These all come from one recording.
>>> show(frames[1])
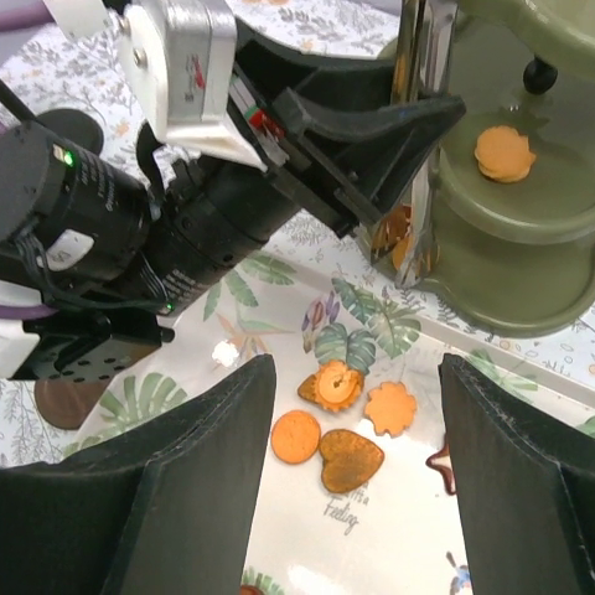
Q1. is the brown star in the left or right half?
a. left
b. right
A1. b

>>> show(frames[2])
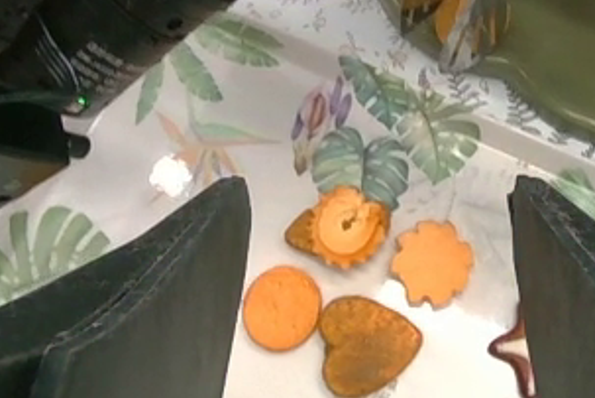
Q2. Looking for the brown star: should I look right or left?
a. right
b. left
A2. a

